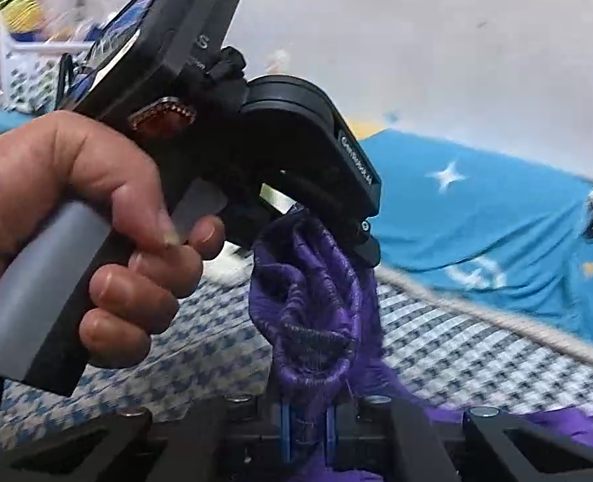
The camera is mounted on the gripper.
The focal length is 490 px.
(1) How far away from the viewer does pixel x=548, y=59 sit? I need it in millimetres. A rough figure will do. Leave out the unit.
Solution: 564
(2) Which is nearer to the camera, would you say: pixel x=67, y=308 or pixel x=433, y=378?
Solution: pixel x=67, y=308
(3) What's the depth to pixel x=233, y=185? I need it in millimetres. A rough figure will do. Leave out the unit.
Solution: 220
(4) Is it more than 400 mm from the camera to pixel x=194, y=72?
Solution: No
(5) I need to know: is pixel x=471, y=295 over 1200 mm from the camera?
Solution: No
